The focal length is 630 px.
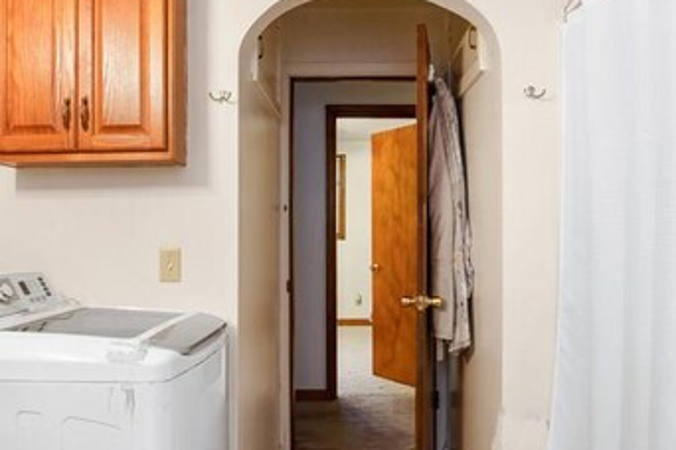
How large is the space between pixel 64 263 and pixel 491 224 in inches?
59.2

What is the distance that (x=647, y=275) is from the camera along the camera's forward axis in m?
1.39

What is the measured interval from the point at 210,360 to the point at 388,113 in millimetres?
2836

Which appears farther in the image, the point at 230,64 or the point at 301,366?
the point at 301,366

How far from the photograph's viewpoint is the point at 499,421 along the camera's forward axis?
2118mm

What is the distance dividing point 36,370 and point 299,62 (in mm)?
2373

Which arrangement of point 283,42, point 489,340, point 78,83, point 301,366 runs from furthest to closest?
point 301,366 → point 283,42 → point 489,340 → point 78,83

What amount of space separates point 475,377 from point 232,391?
1.11m

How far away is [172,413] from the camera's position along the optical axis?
135 centimetres

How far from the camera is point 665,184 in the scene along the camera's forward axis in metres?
1.30

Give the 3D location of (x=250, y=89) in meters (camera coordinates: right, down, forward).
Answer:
(-0.33, -0.50, 2.34)

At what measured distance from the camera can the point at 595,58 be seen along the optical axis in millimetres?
1665

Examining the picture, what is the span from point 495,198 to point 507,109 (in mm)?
316

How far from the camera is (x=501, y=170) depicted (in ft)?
6.94

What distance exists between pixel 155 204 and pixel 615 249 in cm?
143

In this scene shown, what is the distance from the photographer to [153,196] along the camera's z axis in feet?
6.94

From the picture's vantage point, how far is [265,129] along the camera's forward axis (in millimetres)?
2785

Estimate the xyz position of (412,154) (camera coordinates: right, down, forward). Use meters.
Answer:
(0.54, -0.51, 4.54)

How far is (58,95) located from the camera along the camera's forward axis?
1944 mm

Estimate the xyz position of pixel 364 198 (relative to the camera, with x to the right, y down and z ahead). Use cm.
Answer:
(34, -33, 780)

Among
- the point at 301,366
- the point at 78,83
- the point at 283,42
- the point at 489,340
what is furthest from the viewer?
the point at 301,366

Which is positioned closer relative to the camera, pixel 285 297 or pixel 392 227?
pixel 285 297
